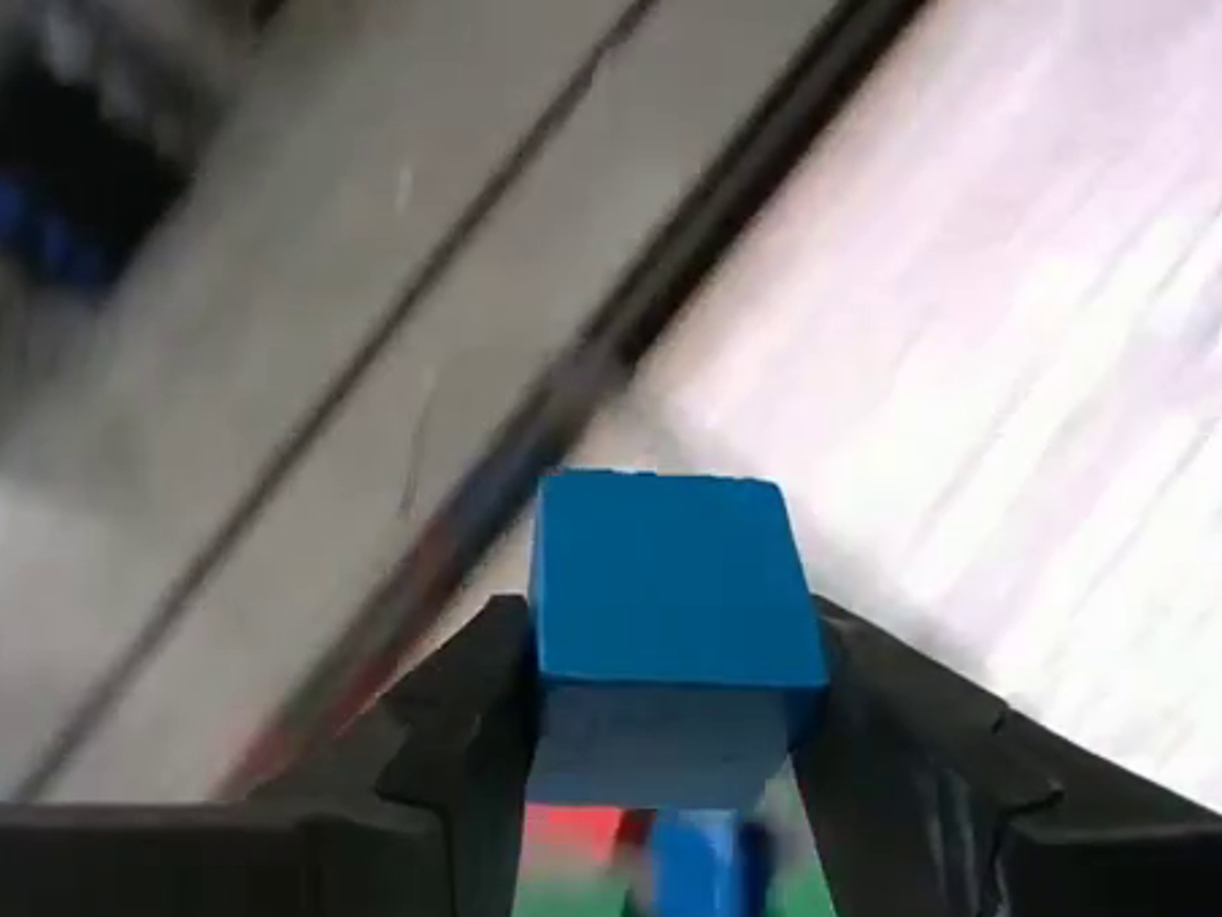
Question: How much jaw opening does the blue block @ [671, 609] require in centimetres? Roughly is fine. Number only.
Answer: 3

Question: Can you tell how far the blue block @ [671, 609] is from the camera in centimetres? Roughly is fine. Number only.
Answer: 9

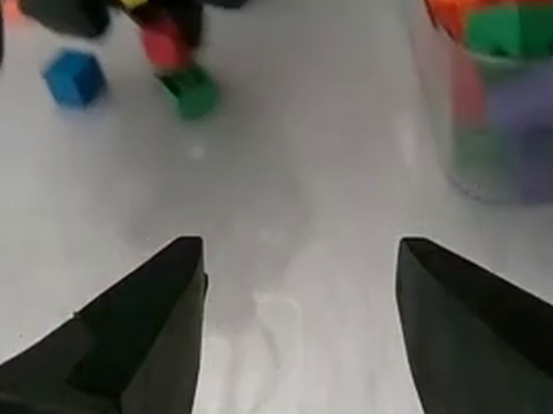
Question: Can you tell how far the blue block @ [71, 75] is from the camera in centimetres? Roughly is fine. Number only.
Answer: 46

